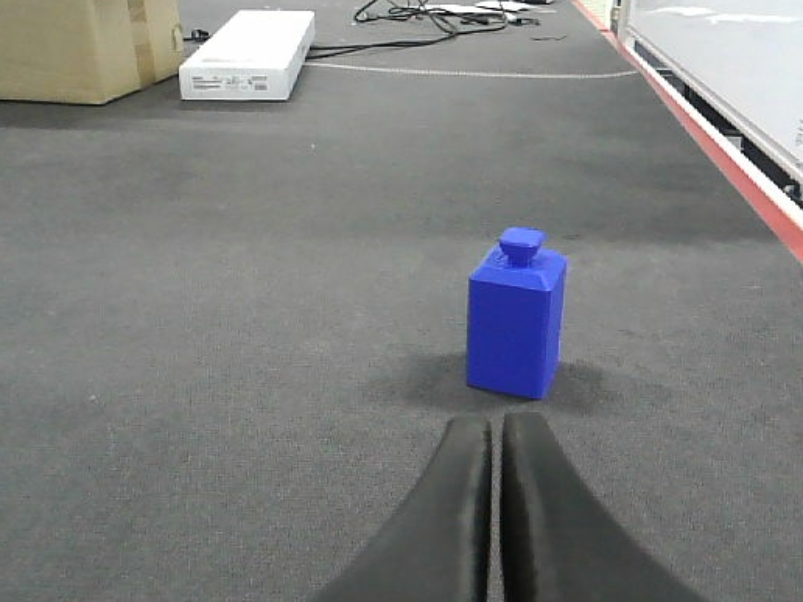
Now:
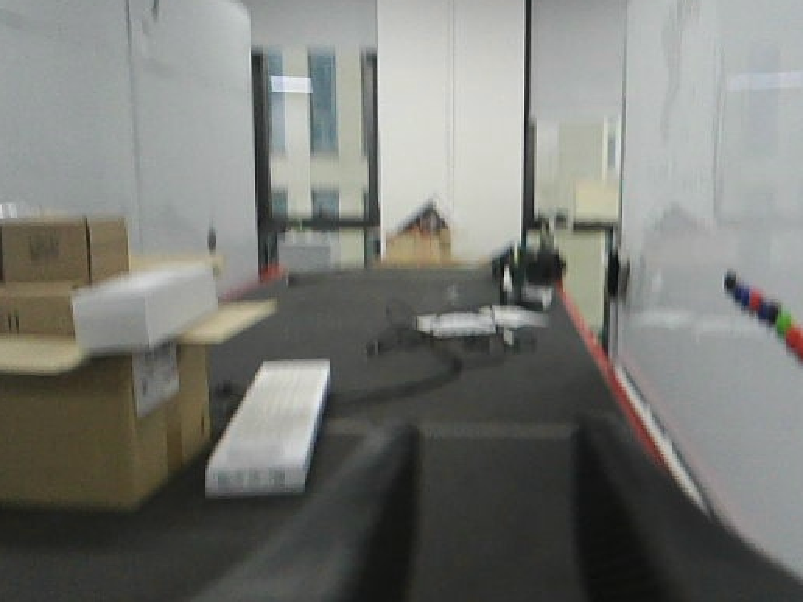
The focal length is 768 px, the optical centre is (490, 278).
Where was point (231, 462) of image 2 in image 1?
[206, 65]
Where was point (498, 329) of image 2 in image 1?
[498, 10]
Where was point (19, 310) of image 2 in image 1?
out of view
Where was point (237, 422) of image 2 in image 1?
[212, 41]
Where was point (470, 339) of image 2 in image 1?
[468, 16]
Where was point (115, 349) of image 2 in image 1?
out of view
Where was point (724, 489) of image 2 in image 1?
[746, 90]
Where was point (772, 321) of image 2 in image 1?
out of view
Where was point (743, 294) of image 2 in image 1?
out of view
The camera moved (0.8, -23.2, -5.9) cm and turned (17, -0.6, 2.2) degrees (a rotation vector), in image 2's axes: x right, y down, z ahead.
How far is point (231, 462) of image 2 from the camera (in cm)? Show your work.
Match in image 1: (206, 65)
Lens distortion: small
With the camera's turn undone = (206, 65) rotated by (-17, 0.6, -2.2) degrees = (221, 309)
Parallax in y = 309 - 462 = -153 px
Pixels from centre = 309 - 278 = 31 px
Depth = (focal length * move down - pixels from centre * move ahead) / parallax = (768 * (-23.2) - 31 * (-5.9)) / (-153) = (-17817.6 - (-182.9)) / (-153) = -17634.7 / (-153) = 115.3 cm
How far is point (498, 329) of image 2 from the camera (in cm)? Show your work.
Match in image 1: (498, 10)
Lens distortion: small
With the camera's turn undone = (498, 10) rotated by (-17, 0.6, -2.2) degrees = (500, 248)
Parallax in y = 248 - 329 = -81 px
Pixels from centre = 248 - 278 = -30 px
Depth = (focal length * move down - pixels from centre * move ahead) / parallax = (768 * (-23.2) - (-30) * (-5.9)) / (-81) = (-17817.6 - 177) / (-81) = -17994.6 / (-81) = 222.2 cm
